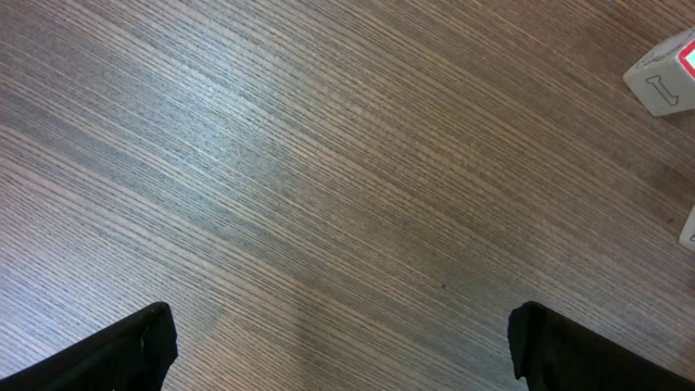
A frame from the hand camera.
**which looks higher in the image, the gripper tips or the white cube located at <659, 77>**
the white cube located at <659, 77>

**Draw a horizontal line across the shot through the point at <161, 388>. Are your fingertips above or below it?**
above

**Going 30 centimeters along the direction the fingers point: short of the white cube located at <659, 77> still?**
nope

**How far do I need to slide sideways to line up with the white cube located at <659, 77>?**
15.7 centimeters to the right

